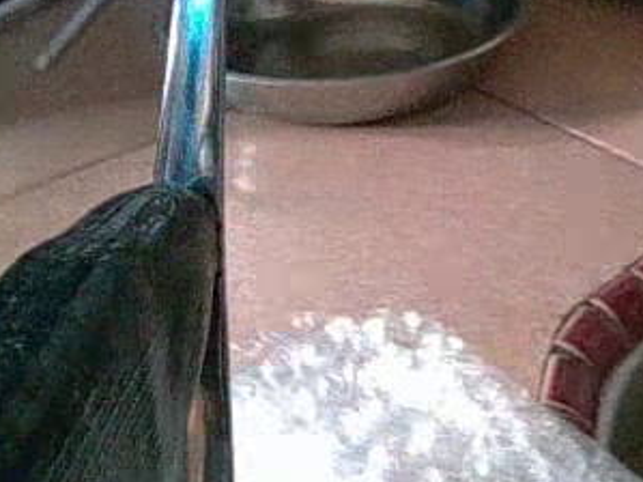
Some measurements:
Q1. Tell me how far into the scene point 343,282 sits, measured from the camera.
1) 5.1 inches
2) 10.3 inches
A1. 2

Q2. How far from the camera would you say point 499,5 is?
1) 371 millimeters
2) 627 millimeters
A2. 1

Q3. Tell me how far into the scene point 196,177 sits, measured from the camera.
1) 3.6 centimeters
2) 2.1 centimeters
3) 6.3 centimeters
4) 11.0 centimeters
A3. 4

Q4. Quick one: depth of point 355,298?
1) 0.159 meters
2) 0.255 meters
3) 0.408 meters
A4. 2

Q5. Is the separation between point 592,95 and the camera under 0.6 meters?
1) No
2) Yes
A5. 2

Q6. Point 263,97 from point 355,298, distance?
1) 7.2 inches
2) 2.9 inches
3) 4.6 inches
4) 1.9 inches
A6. 3

